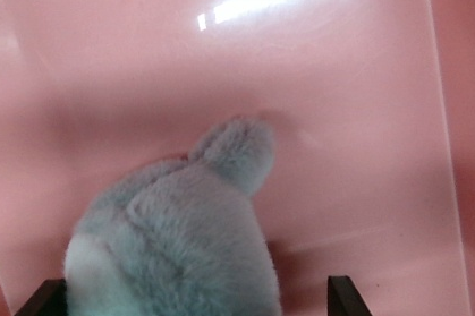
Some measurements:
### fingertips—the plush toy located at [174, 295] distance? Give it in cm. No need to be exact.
around 4 cm

